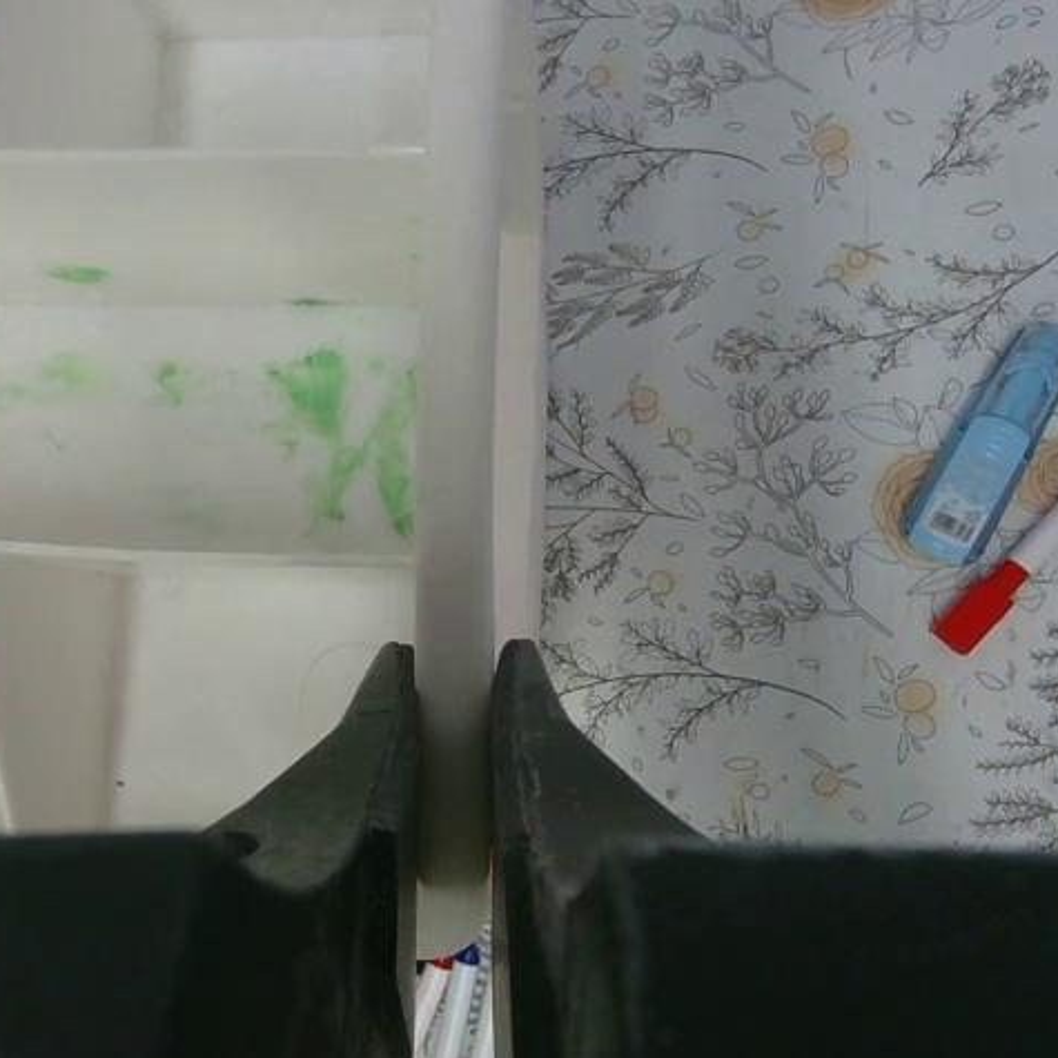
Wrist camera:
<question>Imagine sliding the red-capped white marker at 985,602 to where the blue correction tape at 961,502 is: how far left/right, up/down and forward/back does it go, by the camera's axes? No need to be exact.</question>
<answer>1 centimeter left / 3 centimeters up / 0 centimeters forward</answer>
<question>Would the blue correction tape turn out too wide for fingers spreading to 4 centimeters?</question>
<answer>nope</answer>
